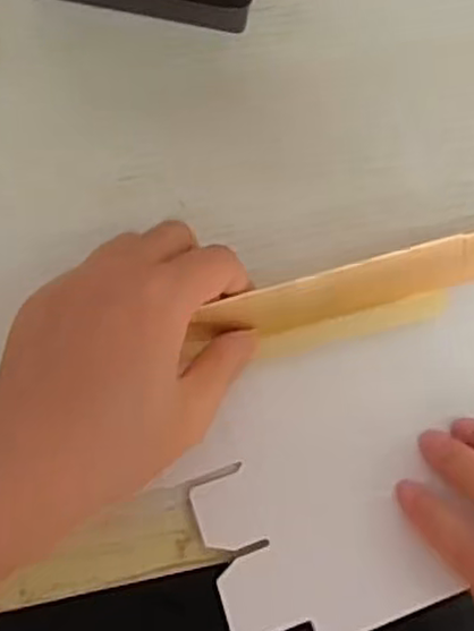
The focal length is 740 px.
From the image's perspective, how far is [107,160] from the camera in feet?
1.094

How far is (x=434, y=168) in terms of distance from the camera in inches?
12.97

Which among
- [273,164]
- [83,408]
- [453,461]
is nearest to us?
[83,408]

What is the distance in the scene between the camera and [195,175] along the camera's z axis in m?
0.332

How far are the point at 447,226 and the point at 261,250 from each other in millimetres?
82

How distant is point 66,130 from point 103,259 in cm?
9.2

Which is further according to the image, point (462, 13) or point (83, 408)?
point (462, 13)

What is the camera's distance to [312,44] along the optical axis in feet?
1.123

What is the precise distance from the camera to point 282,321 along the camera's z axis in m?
0.306

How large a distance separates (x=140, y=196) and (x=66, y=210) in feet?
0.108

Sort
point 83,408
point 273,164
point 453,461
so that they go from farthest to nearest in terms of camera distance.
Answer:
point 273,164 > point 453,461 > point 83,408

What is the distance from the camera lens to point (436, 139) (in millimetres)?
335

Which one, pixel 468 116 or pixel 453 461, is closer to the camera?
pixel 453 461

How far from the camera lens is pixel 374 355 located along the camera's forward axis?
12.43 inches

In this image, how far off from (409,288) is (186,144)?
12.0cm

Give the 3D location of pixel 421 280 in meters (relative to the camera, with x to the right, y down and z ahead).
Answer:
(0.075, -0.015, 0.304)

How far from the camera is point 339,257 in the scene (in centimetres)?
31.4

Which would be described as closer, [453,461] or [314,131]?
[453,461]

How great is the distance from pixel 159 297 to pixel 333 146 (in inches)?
4.99

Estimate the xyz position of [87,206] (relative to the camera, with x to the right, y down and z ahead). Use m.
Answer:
(-0.066, -0.049, 0.328)

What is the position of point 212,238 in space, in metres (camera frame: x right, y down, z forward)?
(-0.011, -0.034, 0.321)

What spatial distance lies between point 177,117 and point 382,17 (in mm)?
115

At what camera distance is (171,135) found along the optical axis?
336 mm
